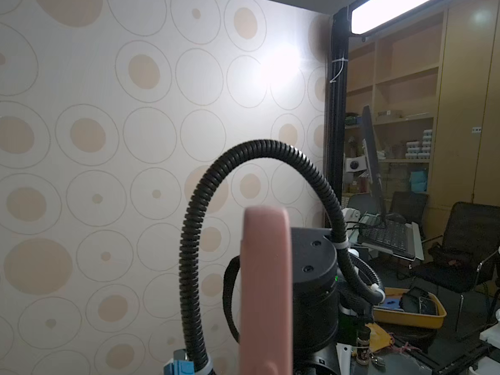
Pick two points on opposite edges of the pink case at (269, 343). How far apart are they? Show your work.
Physical size: about 1.2 cm
Edges: (240, 343), (291, 344)
Apparent size = sqrt((291 - 240)^2 + (344 - 343)^2) = 51 px
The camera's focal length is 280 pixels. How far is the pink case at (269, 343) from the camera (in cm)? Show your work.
Distance from the camera = focal length * physical size / apparent size = 280 * 1.2 / 51 = 6.6 cm
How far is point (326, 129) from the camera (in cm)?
77.6
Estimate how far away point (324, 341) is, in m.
0.20
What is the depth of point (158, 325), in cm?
66.7
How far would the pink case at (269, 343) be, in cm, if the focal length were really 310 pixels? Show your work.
Distance from the camera = focal length * physical size / apparent size = 310 * 1.2 / 51 = 7.3 cm
